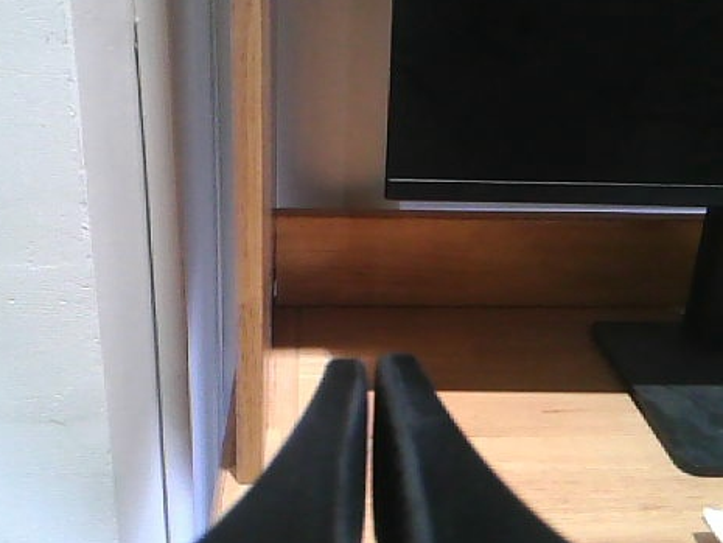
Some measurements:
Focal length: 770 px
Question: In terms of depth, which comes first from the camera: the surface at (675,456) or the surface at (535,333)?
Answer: surface at (675,456)

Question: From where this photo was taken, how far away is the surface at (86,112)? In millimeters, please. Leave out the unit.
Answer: 355

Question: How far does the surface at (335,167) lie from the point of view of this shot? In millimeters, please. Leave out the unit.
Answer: 648

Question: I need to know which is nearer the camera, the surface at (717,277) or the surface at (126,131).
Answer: surface at (126,131)

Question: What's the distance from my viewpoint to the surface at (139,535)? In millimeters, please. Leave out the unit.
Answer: 472

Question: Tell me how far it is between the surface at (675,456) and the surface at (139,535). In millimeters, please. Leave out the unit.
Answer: 328

